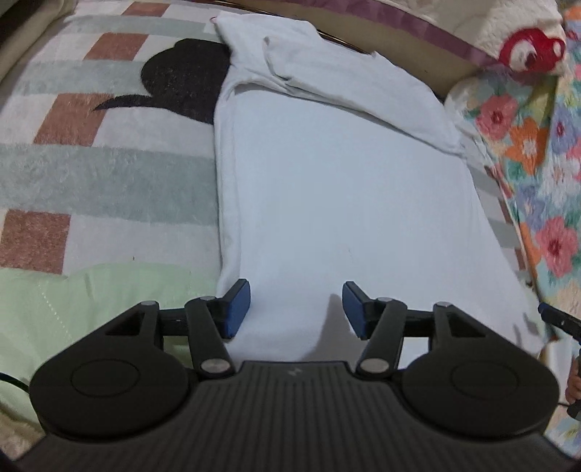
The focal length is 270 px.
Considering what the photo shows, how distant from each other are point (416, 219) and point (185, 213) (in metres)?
0.26

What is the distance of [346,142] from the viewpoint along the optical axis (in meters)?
0.31

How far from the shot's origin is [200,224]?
194 mm

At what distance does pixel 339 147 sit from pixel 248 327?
217 millimetres

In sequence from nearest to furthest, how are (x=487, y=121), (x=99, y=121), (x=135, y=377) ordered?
(x=135, y=377), (x=99, y=121), (x=487, y=121)

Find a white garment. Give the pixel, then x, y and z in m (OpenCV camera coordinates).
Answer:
(349, 189), at (0.058, -0.036, 0.274)

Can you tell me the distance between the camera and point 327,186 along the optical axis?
262mm

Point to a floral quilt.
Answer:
(537, 153)

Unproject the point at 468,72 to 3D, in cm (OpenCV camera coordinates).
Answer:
(46.6, -40.5, 52.2)

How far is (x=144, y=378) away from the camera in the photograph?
0.166ft

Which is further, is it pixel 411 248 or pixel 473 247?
pixel 473 247

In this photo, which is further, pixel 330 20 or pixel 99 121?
pixel 330 20

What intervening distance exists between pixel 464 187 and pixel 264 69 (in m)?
0.40

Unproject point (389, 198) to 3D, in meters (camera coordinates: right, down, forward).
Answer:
(0.112, -0.031, 0.299)

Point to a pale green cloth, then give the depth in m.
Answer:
(84, 301), 0.121 m

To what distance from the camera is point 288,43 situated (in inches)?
12.66

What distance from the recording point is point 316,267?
0.22 metres

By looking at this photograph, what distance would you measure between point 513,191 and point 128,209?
82.1 centimetres

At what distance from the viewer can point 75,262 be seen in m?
0.14

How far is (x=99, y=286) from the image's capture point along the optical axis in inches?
5.15
